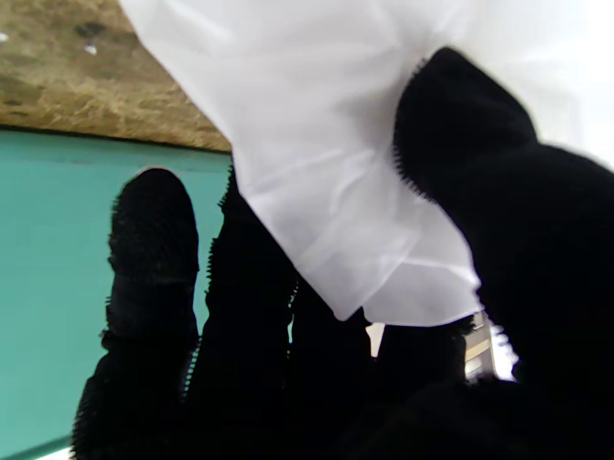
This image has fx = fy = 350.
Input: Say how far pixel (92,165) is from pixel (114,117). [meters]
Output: 0.028 meters
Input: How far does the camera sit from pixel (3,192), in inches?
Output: 6.2 inches
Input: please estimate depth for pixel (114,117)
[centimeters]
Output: 17.5 centimeters
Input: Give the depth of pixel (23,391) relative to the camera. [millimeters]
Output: 150 millimeters
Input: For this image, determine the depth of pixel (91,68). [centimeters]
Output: 13.2 centimeters
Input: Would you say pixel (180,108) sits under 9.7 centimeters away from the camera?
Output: no
